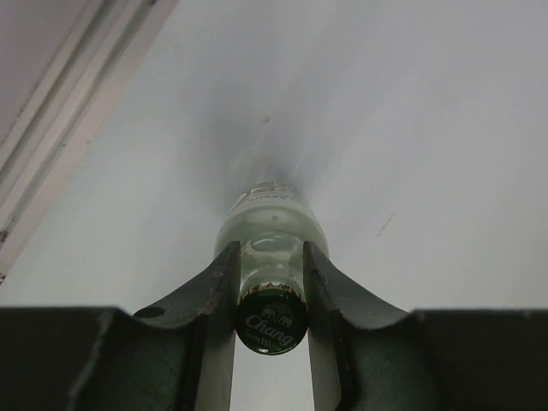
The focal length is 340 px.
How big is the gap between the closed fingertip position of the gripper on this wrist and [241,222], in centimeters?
2.8

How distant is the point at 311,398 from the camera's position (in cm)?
32.3

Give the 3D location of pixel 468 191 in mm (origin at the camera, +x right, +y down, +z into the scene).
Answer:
(168, -15, 292)

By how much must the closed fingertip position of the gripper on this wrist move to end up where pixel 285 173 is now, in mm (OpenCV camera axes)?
(9, -46, 127)

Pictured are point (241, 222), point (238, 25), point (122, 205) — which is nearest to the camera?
point (241, 222)

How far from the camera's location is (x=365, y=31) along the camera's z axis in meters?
0.258

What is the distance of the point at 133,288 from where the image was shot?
28.7 cm

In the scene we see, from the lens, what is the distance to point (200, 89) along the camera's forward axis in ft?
0.845

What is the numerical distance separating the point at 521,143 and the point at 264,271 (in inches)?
10.93

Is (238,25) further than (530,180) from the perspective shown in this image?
No

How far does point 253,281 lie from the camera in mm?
125

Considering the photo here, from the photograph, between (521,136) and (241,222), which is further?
(521,136)

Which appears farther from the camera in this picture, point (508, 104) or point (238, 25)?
point (508, 104)

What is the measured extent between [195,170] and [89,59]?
11.6cm

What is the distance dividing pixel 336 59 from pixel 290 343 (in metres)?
0.221

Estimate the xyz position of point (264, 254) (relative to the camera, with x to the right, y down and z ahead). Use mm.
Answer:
(-6, 20, 147)

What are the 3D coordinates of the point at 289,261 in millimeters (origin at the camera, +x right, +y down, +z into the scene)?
(6, 23, 145)

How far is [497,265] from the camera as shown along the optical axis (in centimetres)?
30.9

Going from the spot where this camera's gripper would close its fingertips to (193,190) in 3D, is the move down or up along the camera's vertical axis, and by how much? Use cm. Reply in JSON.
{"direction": "up", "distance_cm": 3.2}

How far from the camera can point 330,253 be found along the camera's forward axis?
29.3 centimetres

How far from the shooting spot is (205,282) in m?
0.096

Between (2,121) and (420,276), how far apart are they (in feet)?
1.229

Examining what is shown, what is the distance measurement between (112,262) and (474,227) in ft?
1.046

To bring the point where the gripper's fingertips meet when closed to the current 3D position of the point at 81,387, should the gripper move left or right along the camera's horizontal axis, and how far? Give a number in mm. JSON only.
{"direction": "left", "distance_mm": 17}

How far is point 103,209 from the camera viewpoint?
0.271 metres

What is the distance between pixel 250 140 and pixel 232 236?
122mm

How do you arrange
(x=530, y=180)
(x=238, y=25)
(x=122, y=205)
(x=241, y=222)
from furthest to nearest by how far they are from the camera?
(x=530, y=180)
(x=122, y=205)
(x=238, y=25)
(x=241, y=222)
